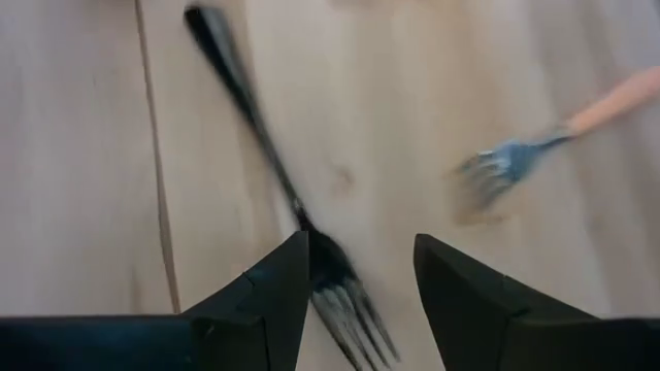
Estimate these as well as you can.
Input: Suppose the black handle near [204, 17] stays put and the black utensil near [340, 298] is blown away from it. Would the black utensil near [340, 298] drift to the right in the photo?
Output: yes
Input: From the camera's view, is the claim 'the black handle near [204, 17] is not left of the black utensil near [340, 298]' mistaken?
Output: yes
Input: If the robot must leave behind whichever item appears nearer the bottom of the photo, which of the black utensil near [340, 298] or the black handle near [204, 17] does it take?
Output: the black handle
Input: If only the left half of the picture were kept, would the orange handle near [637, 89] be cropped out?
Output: yes
